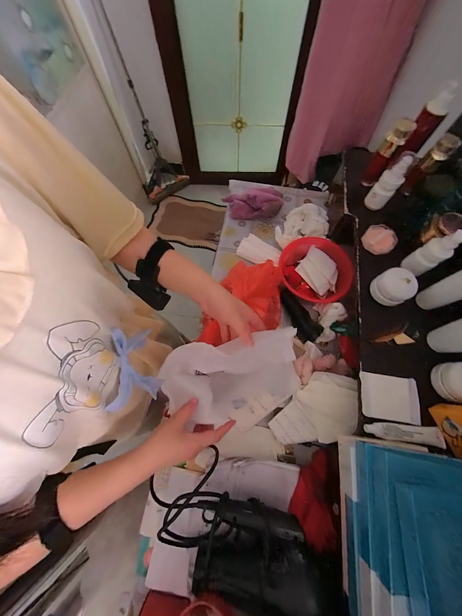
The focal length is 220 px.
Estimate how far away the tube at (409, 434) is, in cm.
33.3
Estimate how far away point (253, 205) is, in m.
0.594
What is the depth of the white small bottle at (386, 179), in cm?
43.7
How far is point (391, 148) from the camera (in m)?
0.432
